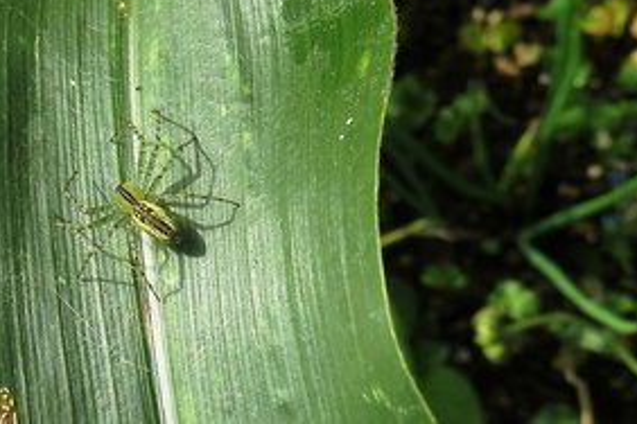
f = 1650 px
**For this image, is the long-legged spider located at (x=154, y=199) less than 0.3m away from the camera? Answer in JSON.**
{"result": true}

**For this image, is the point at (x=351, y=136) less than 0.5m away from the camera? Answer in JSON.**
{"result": true}

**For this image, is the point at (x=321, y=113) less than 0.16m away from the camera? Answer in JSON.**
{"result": false}

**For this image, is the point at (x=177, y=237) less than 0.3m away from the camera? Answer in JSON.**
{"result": true}

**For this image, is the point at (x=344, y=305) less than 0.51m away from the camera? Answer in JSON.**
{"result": true}

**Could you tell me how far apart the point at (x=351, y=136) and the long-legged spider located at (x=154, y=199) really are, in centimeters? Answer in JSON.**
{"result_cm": 2.9}

